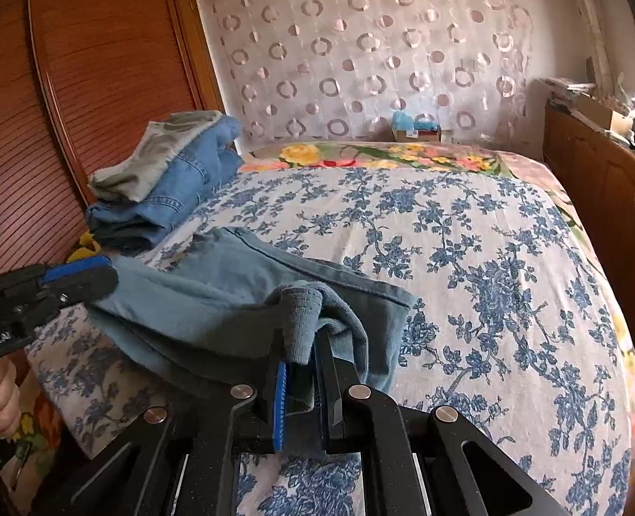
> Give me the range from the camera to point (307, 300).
Around 127 millimetres
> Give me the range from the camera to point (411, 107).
Around 1787 millimetres
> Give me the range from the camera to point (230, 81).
Around 1955 millimetres
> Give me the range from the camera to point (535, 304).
Around 200 millimetres
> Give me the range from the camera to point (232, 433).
Around 60 millimetres
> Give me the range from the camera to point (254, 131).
Around 2238 millimetres
